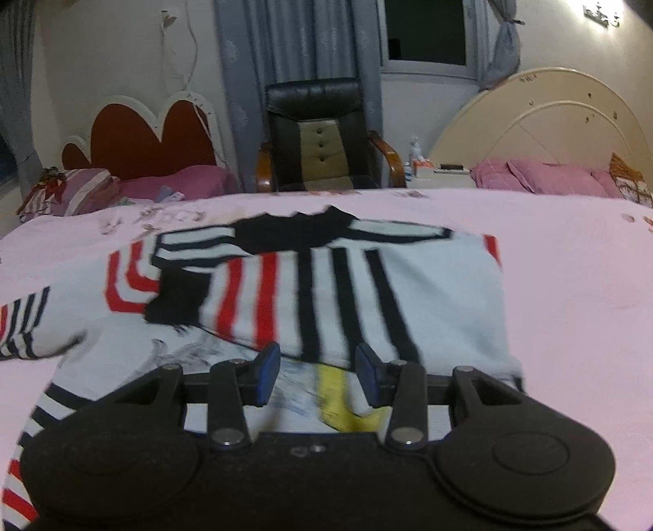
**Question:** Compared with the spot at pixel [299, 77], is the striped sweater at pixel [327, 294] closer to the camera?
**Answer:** Yes

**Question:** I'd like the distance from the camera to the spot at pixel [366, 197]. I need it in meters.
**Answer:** 0.421 m

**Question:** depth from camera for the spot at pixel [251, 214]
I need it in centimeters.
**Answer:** 40.4 cm

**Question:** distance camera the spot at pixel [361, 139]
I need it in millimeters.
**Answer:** 1231 mm

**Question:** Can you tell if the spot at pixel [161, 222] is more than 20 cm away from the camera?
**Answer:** Yes

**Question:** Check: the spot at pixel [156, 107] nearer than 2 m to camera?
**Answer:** Yes

